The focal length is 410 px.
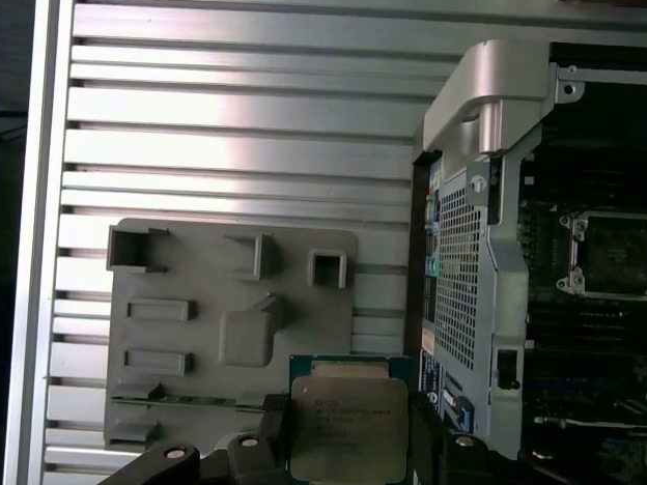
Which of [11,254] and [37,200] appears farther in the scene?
[11,254]

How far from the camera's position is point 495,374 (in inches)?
8.06

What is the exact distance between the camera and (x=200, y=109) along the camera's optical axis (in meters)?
0.385

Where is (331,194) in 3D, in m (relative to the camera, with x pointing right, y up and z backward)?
(0.007, 0.044, -0.381)

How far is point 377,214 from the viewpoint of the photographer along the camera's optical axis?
0.379 metres

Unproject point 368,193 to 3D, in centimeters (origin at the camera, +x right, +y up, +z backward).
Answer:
(4.1, 4.5, -38.0)

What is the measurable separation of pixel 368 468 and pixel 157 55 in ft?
1.289

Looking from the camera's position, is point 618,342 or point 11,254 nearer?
point 618,342

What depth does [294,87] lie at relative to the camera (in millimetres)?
385

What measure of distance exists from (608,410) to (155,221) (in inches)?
15.87

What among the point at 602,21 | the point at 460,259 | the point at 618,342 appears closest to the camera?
the point at 460,259

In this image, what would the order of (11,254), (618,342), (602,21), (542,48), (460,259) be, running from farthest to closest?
(11,254), (602,21), (618,342), (460,259), (542,48)

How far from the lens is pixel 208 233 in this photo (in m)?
0.374

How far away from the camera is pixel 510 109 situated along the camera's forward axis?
211 millimetres

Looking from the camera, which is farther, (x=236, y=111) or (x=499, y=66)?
(x=236, y=111)

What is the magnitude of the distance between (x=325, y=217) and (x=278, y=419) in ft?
0.857

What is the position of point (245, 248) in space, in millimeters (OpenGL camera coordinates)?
(-71, -5, -373)

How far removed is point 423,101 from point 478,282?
21.7cm

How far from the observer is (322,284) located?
0.370m

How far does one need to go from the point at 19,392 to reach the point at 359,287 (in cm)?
32.9

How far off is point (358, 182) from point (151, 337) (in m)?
0.234

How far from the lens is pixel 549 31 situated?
0.384 meters

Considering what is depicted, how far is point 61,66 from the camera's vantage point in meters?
0.386
